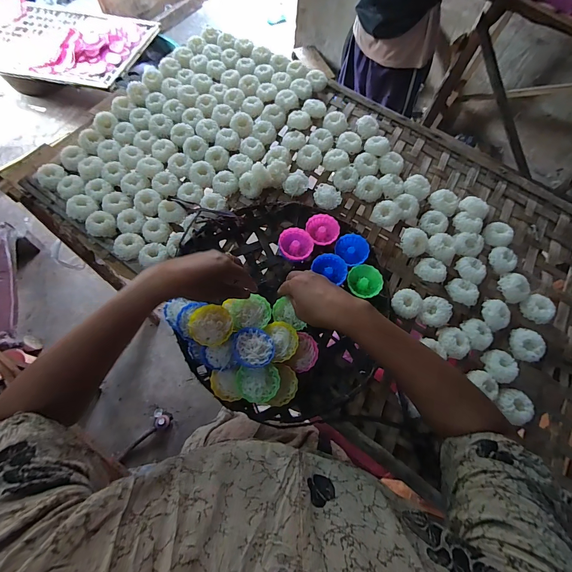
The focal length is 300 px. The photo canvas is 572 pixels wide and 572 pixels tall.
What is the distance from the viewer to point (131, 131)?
0.645 meters

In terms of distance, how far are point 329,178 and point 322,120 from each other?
5.85 inches

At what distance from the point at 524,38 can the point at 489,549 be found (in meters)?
2.140

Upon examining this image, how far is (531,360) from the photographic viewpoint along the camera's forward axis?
50.1 cm

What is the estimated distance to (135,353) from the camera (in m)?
1.436

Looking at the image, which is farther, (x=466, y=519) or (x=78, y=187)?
(x=78, y=187)

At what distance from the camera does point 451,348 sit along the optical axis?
0.497 meters

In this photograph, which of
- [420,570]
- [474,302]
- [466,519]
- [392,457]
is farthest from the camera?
[474,302]

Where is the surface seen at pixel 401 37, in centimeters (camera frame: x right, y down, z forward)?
(39.6, -85.4, 104.4)

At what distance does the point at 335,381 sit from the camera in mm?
497

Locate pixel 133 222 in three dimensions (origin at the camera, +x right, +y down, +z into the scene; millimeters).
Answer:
(-281, -117, 561)

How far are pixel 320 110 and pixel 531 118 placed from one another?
5.850ft

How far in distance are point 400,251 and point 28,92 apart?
2606 millimetres

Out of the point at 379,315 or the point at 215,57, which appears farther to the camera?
the point at 215,57

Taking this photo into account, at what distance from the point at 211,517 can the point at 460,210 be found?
629 mm

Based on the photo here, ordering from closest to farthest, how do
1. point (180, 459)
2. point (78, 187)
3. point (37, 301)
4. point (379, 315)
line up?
point (180, 459), point (379, 315), point (78, 187), point (37, 301)

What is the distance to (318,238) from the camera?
0.575 metres

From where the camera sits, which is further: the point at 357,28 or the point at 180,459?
the point at 357,28

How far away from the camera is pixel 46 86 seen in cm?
193.7

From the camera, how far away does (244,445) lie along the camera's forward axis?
0.346m

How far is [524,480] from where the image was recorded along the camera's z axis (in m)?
0.291

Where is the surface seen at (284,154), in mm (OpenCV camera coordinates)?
(-3, -271, 628)

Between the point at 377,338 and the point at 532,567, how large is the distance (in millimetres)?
219
